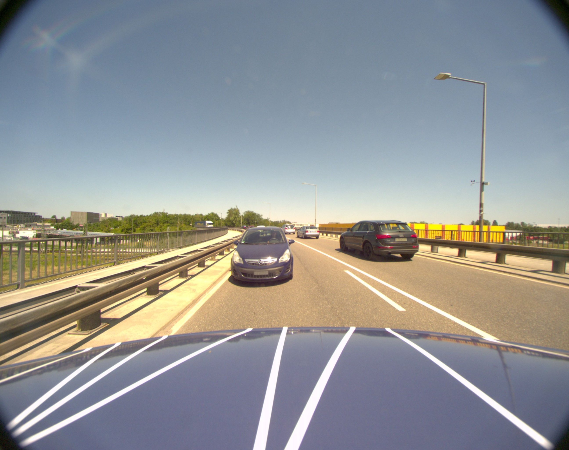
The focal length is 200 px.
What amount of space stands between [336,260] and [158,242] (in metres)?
7.91

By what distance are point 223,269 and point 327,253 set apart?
5862mm

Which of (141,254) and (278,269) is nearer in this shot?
(278,269)

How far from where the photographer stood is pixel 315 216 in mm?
35435

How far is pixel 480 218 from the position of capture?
10.0m

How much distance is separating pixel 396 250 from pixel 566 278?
399 cm

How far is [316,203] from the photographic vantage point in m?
35.6

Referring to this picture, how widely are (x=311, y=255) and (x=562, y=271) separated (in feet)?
27.6

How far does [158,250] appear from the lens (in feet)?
29.1

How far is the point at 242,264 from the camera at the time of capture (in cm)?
489

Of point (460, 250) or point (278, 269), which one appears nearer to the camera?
point (278, 269)

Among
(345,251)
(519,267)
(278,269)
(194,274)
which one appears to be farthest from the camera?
(345,251)

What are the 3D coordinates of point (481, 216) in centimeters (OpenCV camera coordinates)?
(976, -52, 996)

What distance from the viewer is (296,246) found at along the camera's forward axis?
15137mm

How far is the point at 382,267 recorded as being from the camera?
7411 millimetres

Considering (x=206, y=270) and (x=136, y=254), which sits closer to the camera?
(x=206, y=270)

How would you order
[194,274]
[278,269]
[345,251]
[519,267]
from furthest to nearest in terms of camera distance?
[345,251] → [519,267] → [194,274] → [278,269]

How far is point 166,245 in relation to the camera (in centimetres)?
955

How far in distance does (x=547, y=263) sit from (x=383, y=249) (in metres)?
3.88

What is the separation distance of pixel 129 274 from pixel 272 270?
4.61 metres

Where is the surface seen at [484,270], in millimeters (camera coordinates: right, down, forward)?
(6391, 1397, 6430)

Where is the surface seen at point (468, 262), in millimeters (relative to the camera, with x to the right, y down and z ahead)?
(6943, 1332, 7605)

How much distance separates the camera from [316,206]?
35535 mm
